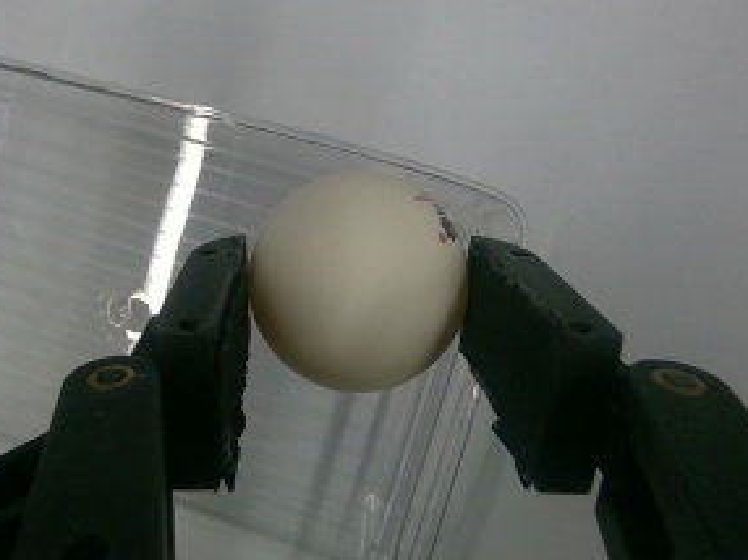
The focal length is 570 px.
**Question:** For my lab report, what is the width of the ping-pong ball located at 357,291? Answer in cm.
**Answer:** I'd say 3.4 cm.

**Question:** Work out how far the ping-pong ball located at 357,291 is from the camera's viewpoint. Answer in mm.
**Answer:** I'd say 80 mm.

